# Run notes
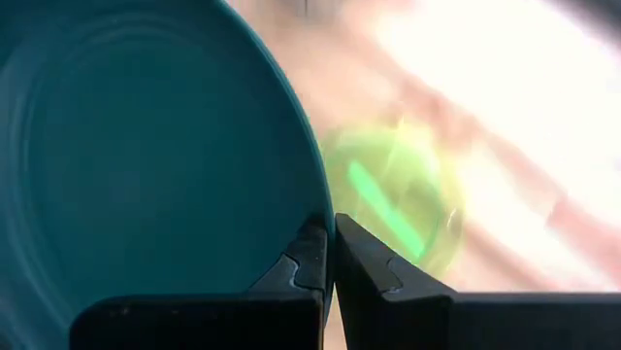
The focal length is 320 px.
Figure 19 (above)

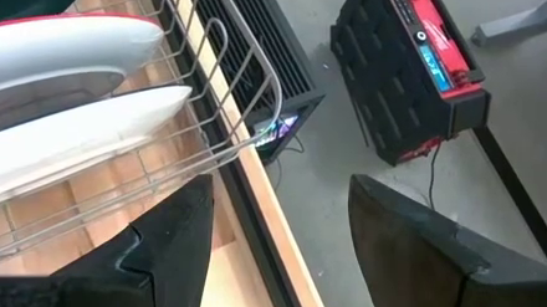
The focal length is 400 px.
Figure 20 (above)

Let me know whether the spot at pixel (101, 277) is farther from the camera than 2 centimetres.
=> Yep.
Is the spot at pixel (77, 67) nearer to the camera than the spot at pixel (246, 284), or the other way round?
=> The spot at pixel (77, 67).
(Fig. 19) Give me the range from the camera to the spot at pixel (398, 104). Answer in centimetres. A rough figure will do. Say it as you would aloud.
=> Thirty-two centimetres.
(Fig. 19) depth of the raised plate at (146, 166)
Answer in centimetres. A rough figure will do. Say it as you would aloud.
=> Fourteen centimetres.
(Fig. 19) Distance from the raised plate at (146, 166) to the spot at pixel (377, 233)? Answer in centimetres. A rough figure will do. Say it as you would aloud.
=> Twenty-one centimetres.
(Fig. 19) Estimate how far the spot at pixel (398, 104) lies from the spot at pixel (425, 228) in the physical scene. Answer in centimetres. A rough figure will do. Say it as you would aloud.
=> Twelve centimetres.
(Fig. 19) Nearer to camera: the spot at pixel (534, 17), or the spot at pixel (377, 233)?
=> The spot at pixel (377, 233).
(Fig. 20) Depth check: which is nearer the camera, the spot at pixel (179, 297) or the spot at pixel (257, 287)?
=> The spot at pixel (179, 297).
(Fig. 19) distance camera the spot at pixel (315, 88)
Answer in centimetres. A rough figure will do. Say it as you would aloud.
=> Thirty-one centimetres.
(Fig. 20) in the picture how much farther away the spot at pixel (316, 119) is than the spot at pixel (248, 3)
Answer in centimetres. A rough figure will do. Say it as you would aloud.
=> Fifty-two centimetres.
